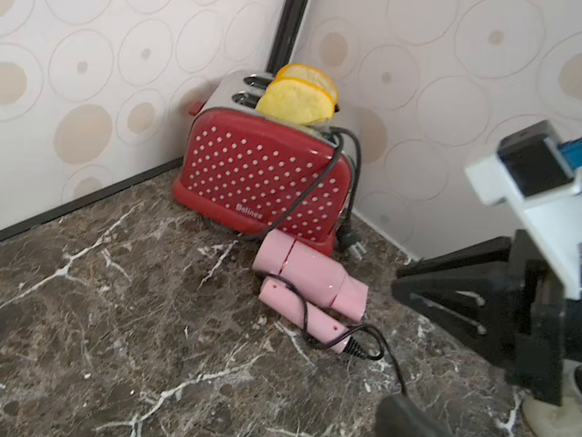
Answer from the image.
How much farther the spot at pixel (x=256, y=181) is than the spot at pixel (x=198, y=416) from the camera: 6 in.
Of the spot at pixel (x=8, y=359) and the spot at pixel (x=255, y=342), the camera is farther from the spot at pixel (x=255, y=342).
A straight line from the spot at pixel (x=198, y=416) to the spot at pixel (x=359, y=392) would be 8 in long.
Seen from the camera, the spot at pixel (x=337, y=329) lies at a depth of 23 in.
